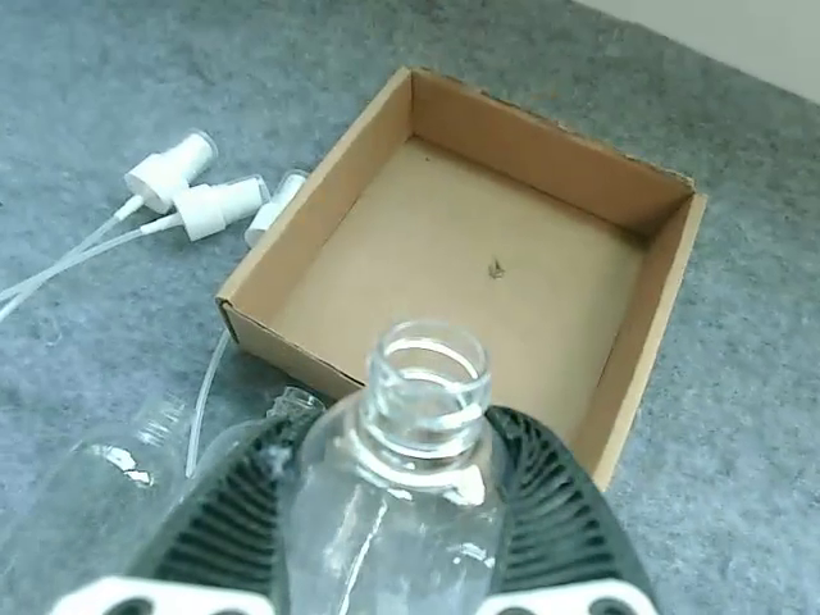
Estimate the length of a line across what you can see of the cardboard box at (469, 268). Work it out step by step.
Real size ≈ 15.2 cm
Opposite edges: (295, 200), (659, 342)
Size in pixels = √((659 - 295)² + (342 - 200)²) = 391 px
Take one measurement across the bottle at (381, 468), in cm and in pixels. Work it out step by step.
Real size ≈ 3.6 cm
Opposite edges: (297, 468), (504, 468)
Size in pixels = 504 - 297 = 207 px
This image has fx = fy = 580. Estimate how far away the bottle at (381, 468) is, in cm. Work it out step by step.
Depth = focal length · real size / size in pixels = 580 · 3.6 / 207 = 10.1 cm
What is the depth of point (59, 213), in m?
0.269
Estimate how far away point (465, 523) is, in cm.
10.0
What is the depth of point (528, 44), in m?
0.358
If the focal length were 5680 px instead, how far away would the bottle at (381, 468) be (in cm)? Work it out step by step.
Depth = focal length · real size / size in pixels = 5680 · 3.6 / 207 = 98.8 cm
